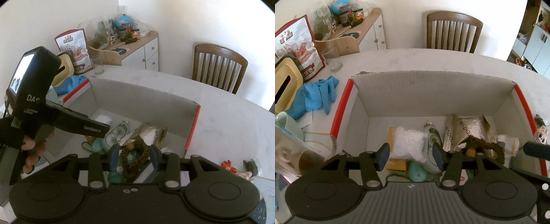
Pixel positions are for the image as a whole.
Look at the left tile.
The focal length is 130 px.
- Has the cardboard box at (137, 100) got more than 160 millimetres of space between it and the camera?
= Yes
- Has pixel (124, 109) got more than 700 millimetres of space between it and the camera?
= No
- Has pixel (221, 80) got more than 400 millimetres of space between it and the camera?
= Yes
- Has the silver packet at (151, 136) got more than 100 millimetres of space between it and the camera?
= Yes
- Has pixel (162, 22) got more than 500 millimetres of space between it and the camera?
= Yes
